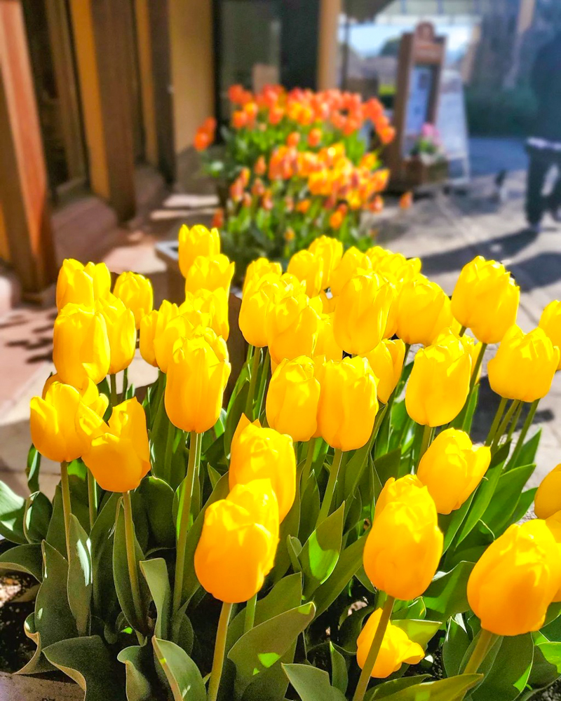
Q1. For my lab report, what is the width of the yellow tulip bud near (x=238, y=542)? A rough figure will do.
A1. 41mm.

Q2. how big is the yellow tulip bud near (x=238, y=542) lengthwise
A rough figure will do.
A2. 69mm.

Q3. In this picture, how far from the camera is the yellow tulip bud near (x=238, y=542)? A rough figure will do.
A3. 514mm.

